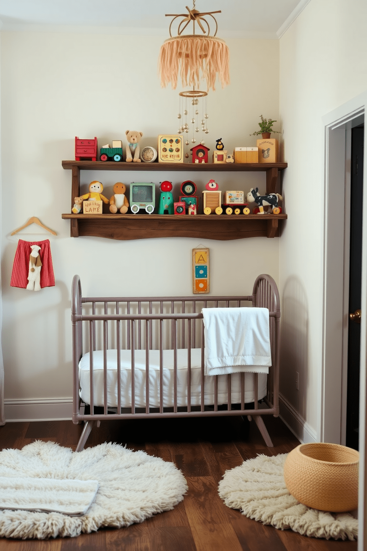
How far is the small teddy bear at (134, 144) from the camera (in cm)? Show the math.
Edges: (134, 131), (133, 162)
Real size ≈ 18.8 cm
Apparent size = √((134 − 133)² + (162 − 131)²) = 31 px
Focal length ≈ 480 px
Distance = focal length × real size / apparent size = 480 × 18.8 / 31 = 291.1 cm
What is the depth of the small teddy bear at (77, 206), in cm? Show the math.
Edges: (79, 197), (75, 213)
Real size ≈ 10.3 cm
Apparent size = √((79 − 75)² + (213 − 197)²) = 16 px
Distance = focal length × real size / apparent size = 480 × 10.3 / 16 = 309.0 cm
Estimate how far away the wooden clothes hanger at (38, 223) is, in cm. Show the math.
Edges: (10, 233), (56, 233)
Real size ≈ 29.0 cm
Apparent size = 56 − 10 = 46 px
Distance = focal length × real size / apparent size = 480 × 29.0 / 46 = 302.6 cm
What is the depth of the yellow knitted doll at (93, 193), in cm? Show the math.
Edges: (78, 201), (109, 201)
Real size ≈ 19.4 cm
Apparent size = 109 − 78 = 31 px
Distance = focal length × real size / apparent size = 480 × 19.4 / 31 = 300.4 cm
